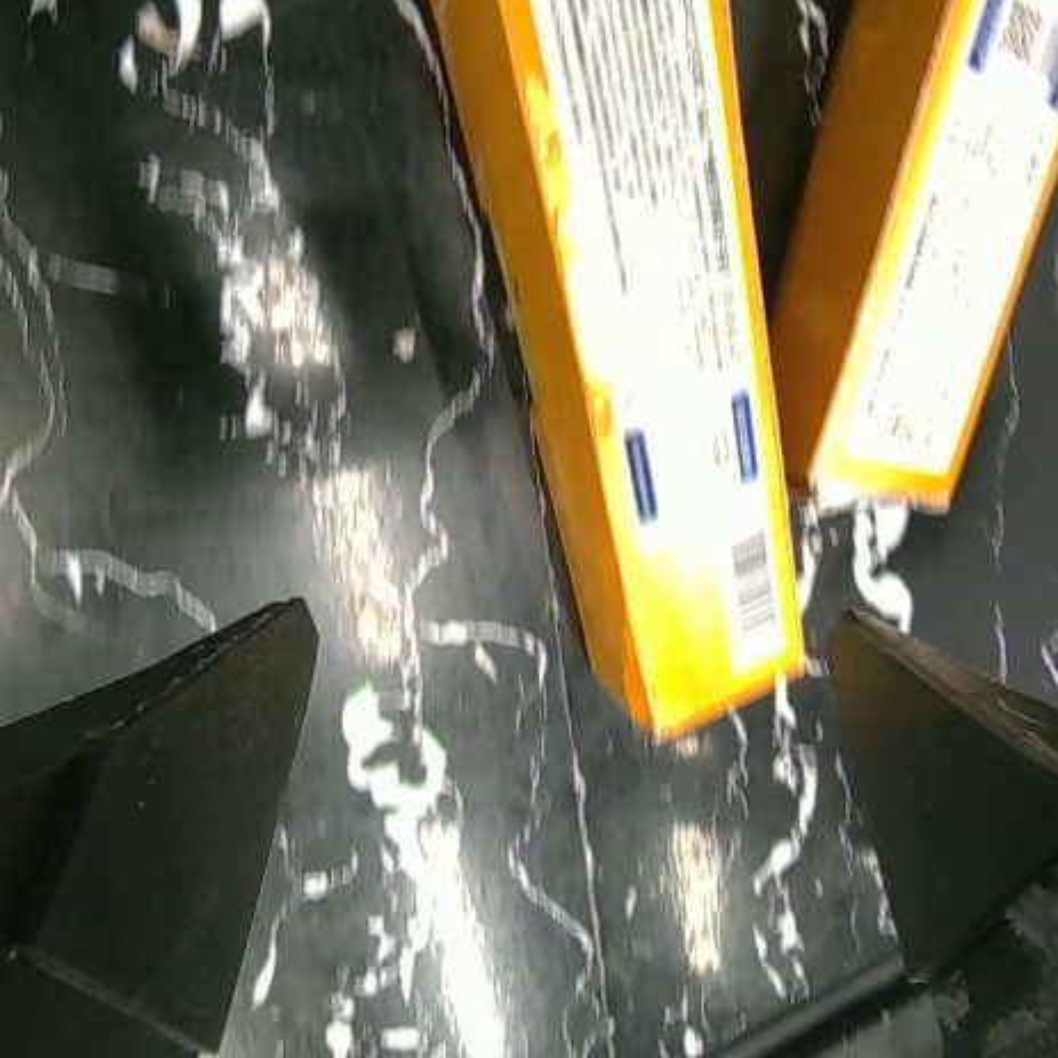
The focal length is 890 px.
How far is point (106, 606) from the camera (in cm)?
19.8
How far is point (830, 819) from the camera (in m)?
0.333
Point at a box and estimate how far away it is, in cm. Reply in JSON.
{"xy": [592, 81], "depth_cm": 16.6}
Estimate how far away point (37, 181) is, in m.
0.168
